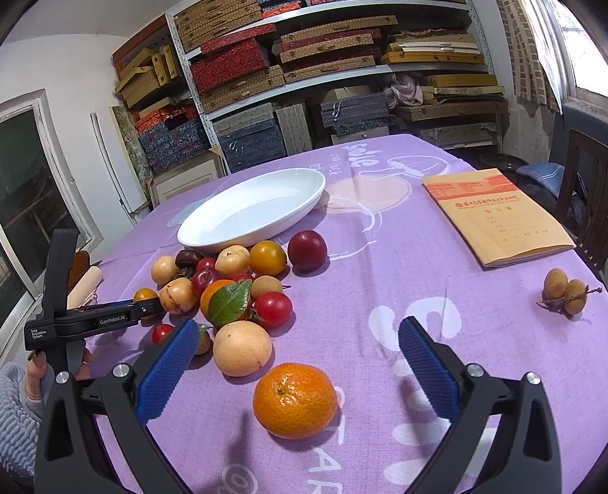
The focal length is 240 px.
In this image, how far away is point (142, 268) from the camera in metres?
0.38

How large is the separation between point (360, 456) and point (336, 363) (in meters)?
0.07

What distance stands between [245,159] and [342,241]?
4.508 ft

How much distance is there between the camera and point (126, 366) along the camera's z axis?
0.06 metres

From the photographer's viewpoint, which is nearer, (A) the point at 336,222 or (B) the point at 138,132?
(A) the point at 336,222

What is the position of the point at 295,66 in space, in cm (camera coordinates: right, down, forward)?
(-4.3, -104.5, 111.3)

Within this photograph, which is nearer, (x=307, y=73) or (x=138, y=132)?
(x=307, y=73)

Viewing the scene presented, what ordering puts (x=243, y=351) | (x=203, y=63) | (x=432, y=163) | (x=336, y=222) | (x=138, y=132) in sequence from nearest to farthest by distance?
(x=243, y=351)
(x=336, y=222)
(x=432, y=163)
(x=203, y=63)
(x=138, y=132)

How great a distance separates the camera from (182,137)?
1418 millimetres

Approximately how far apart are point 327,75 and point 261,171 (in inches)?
35.20

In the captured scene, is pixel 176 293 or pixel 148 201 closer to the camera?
pixel 176 293

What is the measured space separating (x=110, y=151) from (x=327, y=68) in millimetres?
1494

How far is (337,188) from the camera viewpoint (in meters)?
0.42

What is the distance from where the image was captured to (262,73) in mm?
1112

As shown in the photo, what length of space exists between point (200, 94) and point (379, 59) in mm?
1102

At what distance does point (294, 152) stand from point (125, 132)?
4.208ft

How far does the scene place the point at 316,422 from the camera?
101 mm

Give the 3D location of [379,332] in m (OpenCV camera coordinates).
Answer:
(0.057, 0.064, 0.168)

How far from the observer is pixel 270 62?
112.0 centimetres

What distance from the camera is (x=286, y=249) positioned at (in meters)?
0.29

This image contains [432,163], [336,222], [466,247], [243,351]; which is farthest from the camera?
[432,163]

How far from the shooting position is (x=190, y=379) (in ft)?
0.56

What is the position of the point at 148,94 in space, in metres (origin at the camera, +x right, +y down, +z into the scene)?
(-1.103, -1.109, 1.216)
